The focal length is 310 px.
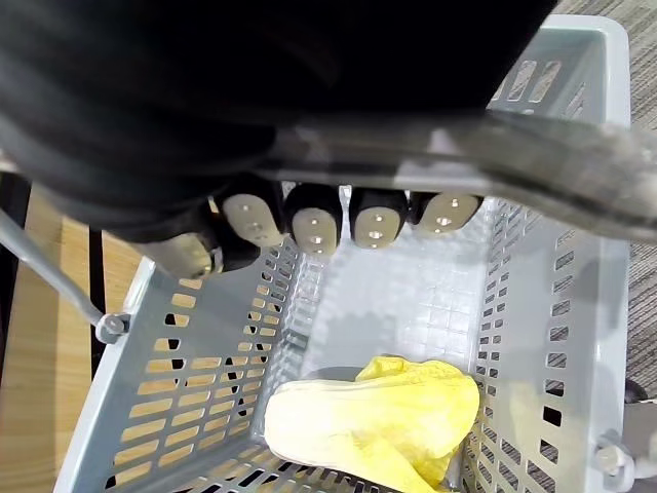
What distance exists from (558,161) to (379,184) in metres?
0.032

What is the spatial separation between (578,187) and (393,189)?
33mm

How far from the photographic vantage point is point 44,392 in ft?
0.942

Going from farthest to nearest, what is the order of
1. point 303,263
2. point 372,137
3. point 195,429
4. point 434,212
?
point 303,263 > point 195,429 > point 434,212 > point 372,137

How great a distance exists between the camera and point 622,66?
0.484ft

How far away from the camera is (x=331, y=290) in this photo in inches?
14.02

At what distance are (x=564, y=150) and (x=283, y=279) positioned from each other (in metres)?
0.306

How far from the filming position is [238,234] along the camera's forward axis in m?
0.091

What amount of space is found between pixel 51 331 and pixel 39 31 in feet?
1.258

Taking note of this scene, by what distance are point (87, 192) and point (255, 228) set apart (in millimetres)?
40

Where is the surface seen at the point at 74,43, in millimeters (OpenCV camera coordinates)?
(-31, -27, 39)

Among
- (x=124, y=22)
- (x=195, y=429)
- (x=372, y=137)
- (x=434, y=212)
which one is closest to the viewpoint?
(x=124, y=22)

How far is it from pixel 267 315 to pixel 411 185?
0.278 metres

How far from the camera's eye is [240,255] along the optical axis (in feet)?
0.317

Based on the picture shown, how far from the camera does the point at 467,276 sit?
0.317 m

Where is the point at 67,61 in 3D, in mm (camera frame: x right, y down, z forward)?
(-33, -26, 40)

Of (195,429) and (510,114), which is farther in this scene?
(195,429)

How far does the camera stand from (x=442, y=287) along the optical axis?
1.056 ft

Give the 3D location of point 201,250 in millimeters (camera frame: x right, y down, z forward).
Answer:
(-33, -2, 86)

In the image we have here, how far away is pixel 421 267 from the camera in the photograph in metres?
0.333

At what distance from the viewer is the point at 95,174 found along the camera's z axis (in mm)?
51

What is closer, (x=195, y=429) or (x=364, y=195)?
(x=364, y=195)

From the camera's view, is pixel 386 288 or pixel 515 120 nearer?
pixel 515 120
